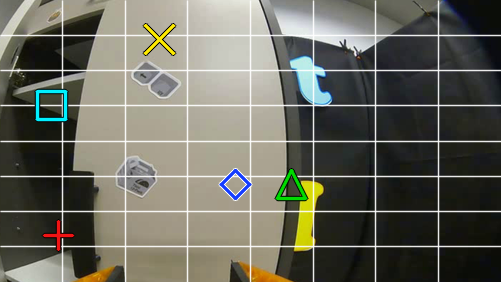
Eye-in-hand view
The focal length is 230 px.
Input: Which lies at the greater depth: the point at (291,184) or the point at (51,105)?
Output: point at (51,105)
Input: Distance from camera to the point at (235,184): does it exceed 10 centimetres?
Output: yep
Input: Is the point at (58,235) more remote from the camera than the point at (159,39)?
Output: yep
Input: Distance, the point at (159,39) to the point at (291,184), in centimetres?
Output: 25.1
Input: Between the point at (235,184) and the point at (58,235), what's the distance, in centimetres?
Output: 52.8
